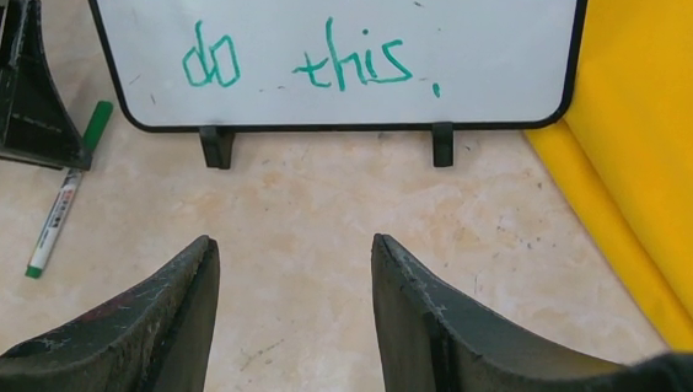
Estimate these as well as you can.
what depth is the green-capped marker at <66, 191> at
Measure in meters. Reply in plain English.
The distance from the camera to the green-capped marker at <66, 191> is 0.383 m.
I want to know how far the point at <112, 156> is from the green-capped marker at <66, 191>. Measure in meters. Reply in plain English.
distance from the point at <112, 156> to the green-capped marker at <66, 191> is roughly 0.041 m
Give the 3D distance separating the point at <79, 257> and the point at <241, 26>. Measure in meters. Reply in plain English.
The distance from the point at <79, 257> to the point at <241, 26> is 0.200 m.
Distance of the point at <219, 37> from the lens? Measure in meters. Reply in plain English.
The distance between the lens and the point at <219, 37> is 0.330 m.
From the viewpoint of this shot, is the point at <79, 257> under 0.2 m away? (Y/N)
N
